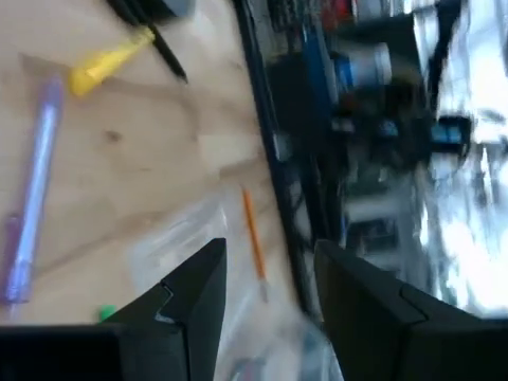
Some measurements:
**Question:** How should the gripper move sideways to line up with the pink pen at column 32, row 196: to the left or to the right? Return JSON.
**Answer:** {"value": "left"}

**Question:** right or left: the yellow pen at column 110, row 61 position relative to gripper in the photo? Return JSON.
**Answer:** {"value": "left"}

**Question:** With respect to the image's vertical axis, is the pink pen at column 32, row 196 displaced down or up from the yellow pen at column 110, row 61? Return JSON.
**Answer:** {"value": "down"}

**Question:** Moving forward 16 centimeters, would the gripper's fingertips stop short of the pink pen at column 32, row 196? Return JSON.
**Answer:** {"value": false}

